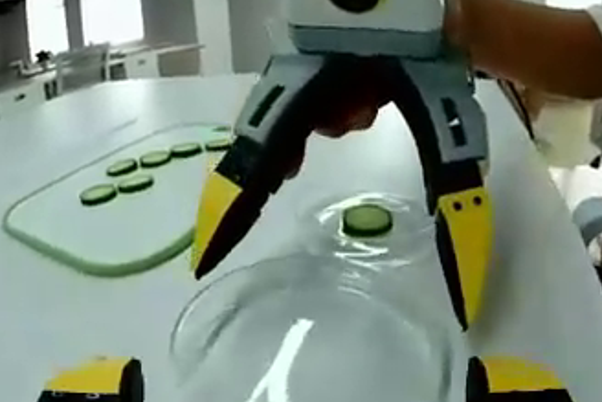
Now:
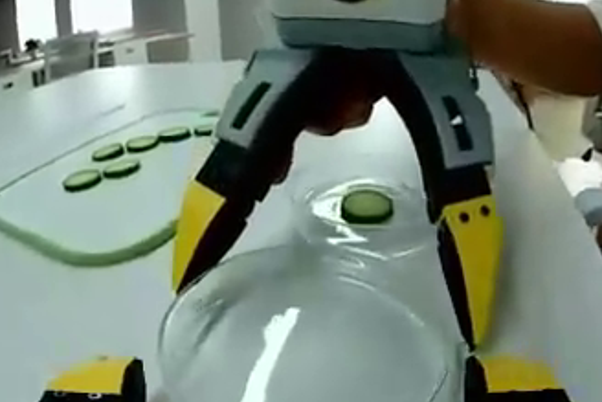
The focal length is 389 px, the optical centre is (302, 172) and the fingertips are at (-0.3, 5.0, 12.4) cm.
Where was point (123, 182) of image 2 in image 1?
[138, 196]
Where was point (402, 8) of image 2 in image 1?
[404, 17]
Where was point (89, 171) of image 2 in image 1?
[104, 186]
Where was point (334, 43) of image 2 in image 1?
[344, 50]
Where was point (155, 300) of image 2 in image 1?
[168, 305]
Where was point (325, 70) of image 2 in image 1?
[335, 75]
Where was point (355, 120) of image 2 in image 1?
[361, 122]
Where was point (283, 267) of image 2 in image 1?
[287, 276]
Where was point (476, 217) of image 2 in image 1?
[469, 206]
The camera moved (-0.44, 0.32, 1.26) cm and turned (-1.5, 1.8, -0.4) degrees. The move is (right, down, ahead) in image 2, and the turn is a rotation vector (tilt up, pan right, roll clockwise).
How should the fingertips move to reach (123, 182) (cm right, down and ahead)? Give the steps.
Same point in image 1: (138, 196)
Lens distortion: too large to triangulate
Estimated depth ≈ 27.5 cm
Right of the camera ≈ -13.6 cm
Down from the camera ≈ 0.8 cm
From the fingertips = (right, down, depth) - fingertips = (-13.6, 0.8, 27.5) - (-0.3, 5.0, 12.4) = (-13.3, -4.2, 15.1) cm
If I closed now, would that point be between the fingertips? no
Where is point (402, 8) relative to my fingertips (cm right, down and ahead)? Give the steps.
Same point in image 1: (404, 17)
Lens distortion: too large to triangulate
Estimated depth ≈ 14.0 cm
Right of the camera ≈ 4.0 cm
Down from the camera ≈ -6.5 cm
From the fingertips = (right, down, depth) - fingertips = (4.0, -6.5, 14.0) - (-0.3, 5.0, 12.4) = (4.3, -11.5, 1.6) cm
If I closed now, would that point be between the fingertips? no
